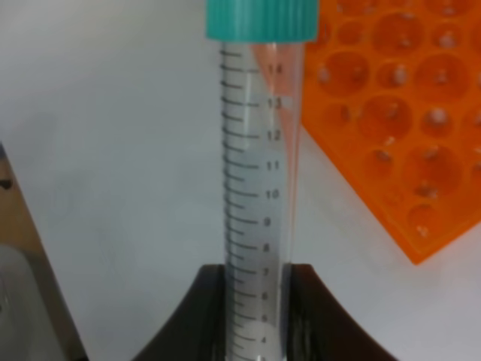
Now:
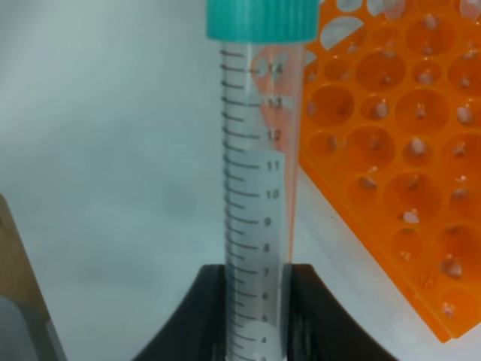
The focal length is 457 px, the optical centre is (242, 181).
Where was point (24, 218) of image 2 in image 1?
[18, 159]
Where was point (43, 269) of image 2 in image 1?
[37, 206]
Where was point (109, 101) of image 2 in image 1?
[98, 43]
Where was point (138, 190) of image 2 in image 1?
[127, 130]
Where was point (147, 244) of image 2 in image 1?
[136, 181]
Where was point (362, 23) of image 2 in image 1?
out of view
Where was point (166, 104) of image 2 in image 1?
[153, 44]
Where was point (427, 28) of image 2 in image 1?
out of view
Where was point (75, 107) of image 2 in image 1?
[65, 49]
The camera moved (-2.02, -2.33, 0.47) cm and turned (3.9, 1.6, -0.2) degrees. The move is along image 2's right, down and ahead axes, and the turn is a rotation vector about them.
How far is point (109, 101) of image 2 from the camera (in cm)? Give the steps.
In image 1: (98, 43)
Lens distortion: small
With the camera's turn undone = (98, 43) rotated by (-3.9, -1.6, 0.2) degrees = (87, 75)
Disparity in y = 75 - 101 = -26 px
Pixels from centre = 75 - 181 = -106 px
Depth = (focal length × move down - pixels from centre × move ahead) / disparity = (457 × (-2.33) - (-106) × 0.47) / (-26) = (-1064.81 - (-49.82)) / (-26) = -1014.99 / (-26) = 39.0 cm
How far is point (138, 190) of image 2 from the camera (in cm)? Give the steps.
In image 1: (127, 130)
Lens distortion: small
With the camera's turn undone = (127, 130) rotated by (-3.9, -1.6, 0.2) degrees = (114, 161)
Disparity in y = 161 - 190 = -29 px
Pixels from centre = 161 - 181 = -20 px
Depth = (focal length × move down - pixels from centre × move ahead) / disparity = (457 × (-2.33) - (-20) × 0.47) / (-29) = (-1064.81 - (-9.4)) / (-29) = -1055.41 / (-29) = 36.4 cm
